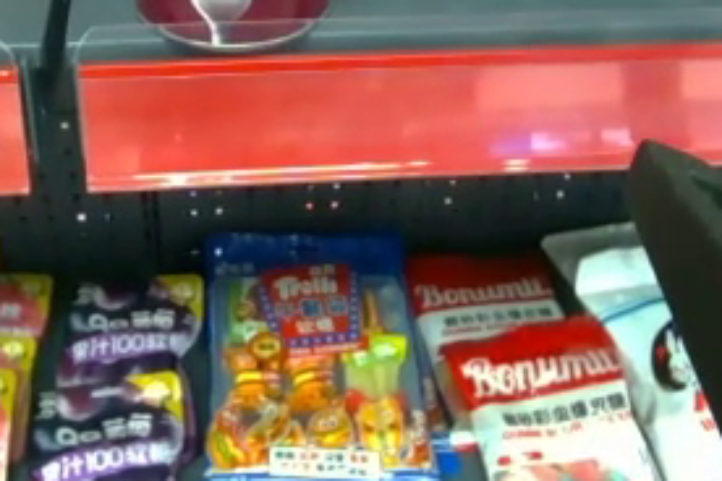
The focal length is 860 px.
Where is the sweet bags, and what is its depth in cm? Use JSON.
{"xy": [302, 348], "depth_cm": 63.9}
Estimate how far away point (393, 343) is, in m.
0.644
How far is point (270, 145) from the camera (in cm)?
27.2
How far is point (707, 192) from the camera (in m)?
0.113
